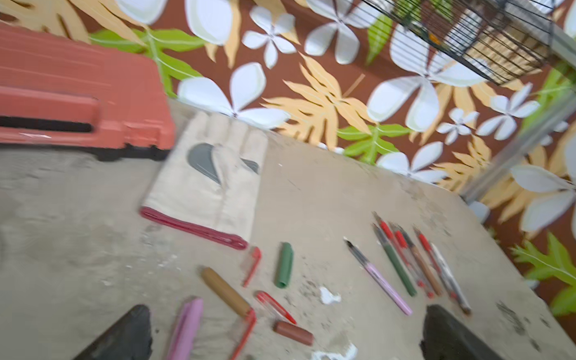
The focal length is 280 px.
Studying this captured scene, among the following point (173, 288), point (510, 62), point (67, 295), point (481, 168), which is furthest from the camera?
point (481, 168)

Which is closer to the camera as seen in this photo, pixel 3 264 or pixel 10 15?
pixel 3 264

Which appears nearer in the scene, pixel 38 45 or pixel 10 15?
pixel 38 45

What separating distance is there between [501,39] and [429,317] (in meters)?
0.66

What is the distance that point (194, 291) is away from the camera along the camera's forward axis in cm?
28.7

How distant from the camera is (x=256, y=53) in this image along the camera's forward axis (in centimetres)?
50.6

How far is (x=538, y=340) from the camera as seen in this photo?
49.4 cm

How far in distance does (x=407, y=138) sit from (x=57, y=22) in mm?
729

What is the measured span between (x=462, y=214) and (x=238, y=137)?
0.61 meters

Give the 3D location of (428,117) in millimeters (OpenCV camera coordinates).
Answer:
(336, -141, 658)

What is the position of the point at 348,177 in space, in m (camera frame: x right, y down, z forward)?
(0.126, -0.006, 0.585)

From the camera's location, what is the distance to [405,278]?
43.7cm

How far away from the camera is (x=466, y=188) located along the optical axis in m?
0.84

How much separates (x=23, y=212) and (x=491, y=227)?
0.98m

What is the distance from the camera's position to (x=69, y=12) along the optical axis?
1.395 feet

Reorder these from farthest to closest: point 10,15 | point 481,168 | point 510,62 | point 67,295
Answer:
point 481,168 > point 510,62 > point 10,15 > point 67,295

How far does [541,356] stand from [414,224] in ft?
0.87

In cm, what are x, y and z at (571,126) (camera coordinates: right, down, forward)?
(68.2, -12.2, 66.2)

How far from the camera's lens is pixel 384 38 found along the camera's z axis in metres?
0.52

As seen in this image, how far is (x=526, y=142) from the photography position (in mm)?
723

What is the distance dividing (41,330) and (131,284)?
0.214 feet

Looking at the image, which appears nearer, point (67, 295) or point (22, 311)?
point (22, 311)

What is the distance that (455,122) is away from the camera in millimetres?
679
